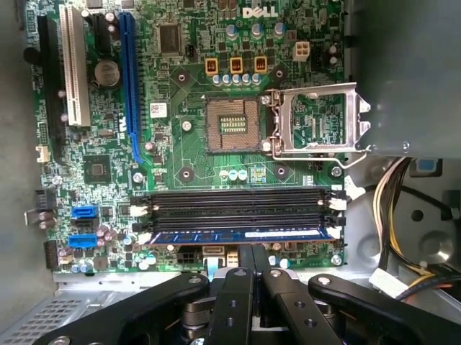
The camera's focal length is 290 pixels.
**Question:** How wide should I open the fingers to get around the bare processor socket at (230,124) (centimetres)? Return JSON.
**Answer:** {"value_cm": 4.0}

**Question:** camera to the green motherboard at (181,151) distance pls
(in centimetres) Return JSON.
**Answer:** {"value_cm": 22.4}

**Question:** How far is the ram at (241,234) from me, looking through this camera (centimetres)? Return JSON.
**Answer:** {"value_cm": 21.3}

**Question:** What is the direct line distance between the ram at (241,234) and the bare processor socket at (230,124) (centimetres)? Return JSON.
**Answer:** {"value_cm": 8.4}

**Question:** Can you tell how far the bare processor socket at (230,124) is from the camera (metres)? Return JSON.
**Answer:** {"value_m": 0.221}

